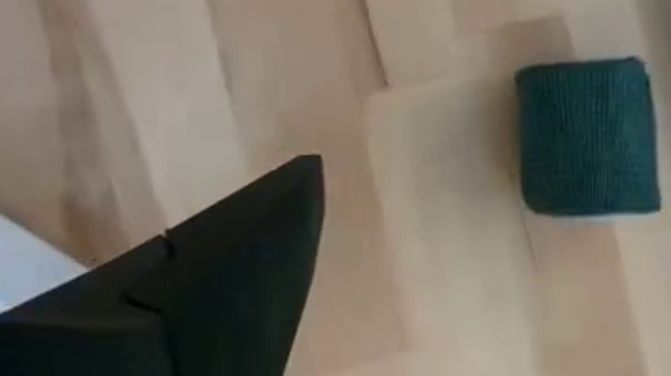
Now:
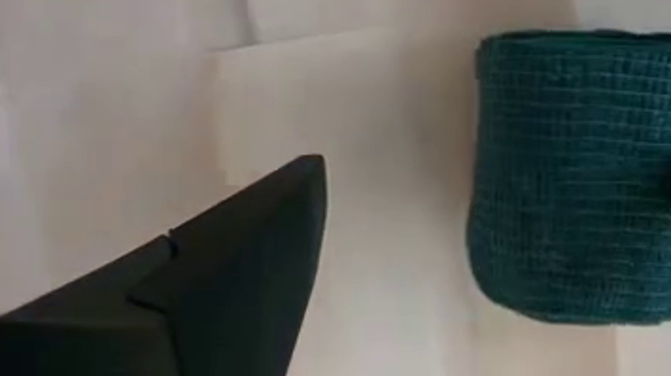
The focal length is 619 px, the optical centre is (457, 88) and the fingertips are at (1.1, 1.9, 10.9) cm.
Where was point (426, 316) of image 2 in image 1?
[499, 242]
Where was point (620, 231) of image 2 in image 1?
[601, 156]
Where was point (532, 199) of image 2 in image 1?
[550, 148]
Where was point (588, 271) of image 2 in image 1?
[586, 181]
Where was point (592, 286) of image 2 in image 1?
[589, 190]
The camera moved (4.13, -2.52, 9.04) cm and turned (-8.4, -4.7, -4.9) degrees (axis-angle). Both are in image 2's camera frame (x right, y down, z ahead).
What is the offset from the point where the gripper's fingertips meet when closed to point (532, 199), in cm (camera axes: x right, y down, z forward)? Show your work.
In image 1: (550, 148)
Lens distortion: small
Corrected for the turn = (550, 148) rotated by (8.4, 4.7, 4.9) degrees = (601, 67)
Disparity in y = 67 − 199 = -132 px
Pixels from centre = 67 − 88 = -21 px
Depth = (focal length × move down − pixels from centre × move ahead) / disparity = (619 × (-2.52) − (-21) × 9.04) / (-132) = (-1559.88 − (-189.84)) / (-132) = -1370.04 / (-132) = 10.4 cm
Right of the camera = (x − centre x) × depth / focal length = (532 − 457) × 10.4 / 619 = 1.3 cm
Down from the camera = (y − centre y) × depth / focal length = (199 − 88) × 10.4 / 619 = 1.9 cm
Offset = (right, down, depth) − fingertips = (1.3, 1.9, 10.4) − (1.1, 1.9, 10.9) = (0.2, 0.0, -0.5) cm
Would the fingertips close on that exact spot? yes
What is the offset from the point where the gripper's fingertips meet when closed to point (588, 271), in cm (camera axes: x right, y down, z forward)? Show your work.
In image 1: (586, 181)
Lens distortion: small
Corrected for the turn = (586, 181) rotated by (8.4, 4.7, 4.9) degrees = (633, 103)
Disparity in y = 103 − 271 = -168 px
Pixels from centre = 103 − 88 = 15 px
Depth = (focal length × move down − pixels from centre × move ahead) / disparity = (619 × (-2.52) − 15 × 9.04) / (-168) = (-1559.88 − 135.6) / (-168) = -1695.48 / (-168) = 10.1 cm
Right of the camera = (x − centre x) × depth / focal length = (588 − 457) × 10.1 / 619 = 2.1 cm
Down from the camera = (y − centre y) × depth / focal length = (271 − 88) × 10.1 / 619 = 3.0 cm
Offset = (right, down, depth) − fingertips = (2.1, 3.0, 10.1) − (1.1, 1.9, 10.9) = (1.0, 1.1, -0.8) cm
Would the fingertips close on that exact spot? yes
